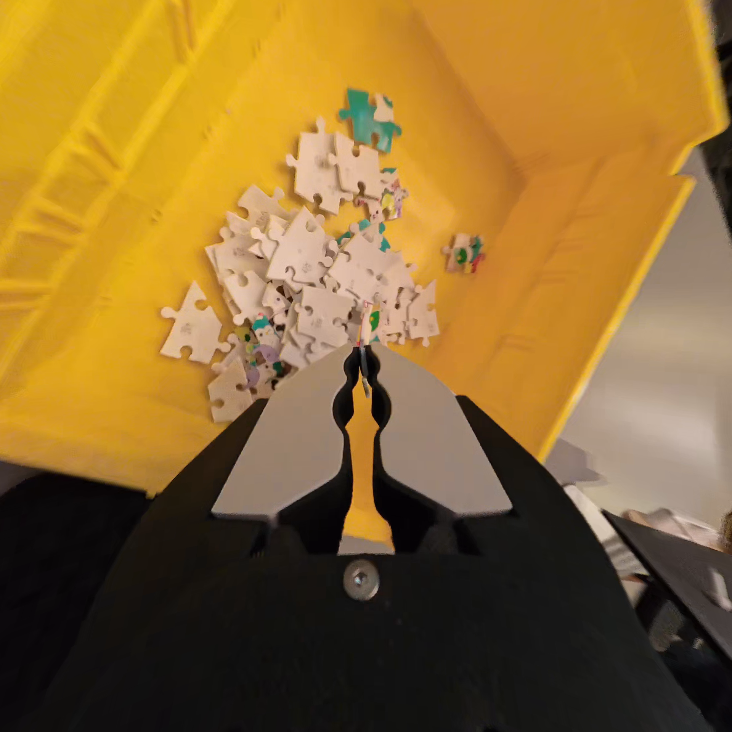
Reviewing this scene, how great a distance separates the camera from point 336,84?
16.6 cm

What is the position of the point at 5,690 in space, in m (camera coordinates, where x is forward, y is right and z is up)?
(0.146, -0.172, -0.154)

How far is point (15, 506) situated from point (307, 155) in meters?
0.21

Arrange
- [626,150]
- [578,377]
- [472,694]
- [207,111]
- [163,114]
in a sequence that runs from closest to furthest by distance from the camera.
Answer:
[472,694], [163,114], [207,111], [578,377], [626,150]

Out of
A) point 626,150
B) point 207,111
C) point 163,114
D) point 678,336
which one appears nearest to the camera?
point 163,114

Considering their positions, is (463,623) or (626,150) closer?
(463,623)

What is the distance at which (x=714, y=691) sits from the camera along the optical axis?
945mm

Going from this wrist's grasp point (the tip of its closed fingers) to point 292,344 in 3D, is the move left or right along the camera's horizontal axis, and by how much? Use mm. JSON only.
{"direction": "left", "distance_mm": 39}

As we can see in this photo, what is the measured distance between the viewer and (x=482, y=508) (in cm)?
6.5

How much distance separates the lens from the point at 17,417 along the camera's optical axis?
107 mm

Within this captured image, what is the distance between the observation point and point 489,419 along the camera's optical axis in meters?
0.09

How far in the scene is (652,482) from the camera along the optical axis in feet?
1.82

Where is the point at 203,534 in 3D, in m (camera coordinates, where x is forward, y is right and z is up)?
(0.060, -0.032, -0.033)

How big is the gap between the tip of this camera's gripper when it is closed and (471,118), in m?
0.18

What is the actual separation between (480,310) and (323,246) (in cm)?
12.0

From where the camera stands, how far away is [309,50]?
0.16m

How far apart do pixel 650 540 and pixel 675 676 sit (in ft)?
4.48

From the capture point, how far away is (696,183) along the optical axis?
1.307 feet

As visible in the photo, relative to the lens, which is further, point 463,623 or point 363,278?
point 363,278

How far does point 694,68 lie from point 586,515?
0.53 meters

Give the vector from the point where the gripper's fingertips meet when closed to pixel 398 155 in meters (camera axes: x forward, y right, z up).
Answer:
(0.045, 0.022, 0.124)

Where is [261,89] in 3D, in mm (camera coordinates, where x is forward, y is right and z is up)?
(152, -52, 137)

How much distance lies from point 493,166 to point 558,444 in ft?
1.08

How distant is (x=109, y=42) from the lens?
7.2cm

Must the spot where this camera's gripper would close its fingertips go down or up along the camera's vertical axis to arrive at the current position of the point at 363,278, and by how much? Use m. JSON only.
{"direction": "up", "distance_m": 0.043}

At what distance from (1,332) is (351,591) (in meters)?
0.12

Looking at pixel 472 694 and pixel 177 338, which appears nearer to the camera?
pixel 472 694
